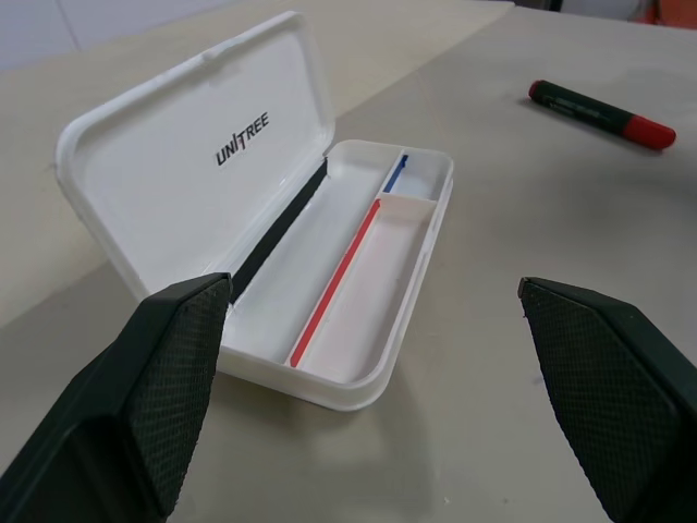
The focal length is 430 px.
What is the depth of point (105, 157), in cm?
14.0
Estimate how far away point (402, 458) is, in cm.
17.6
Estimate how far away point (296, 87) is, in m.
0.26
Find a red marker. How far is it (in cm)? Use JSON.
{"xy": [647, 133], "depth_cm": 36.6}
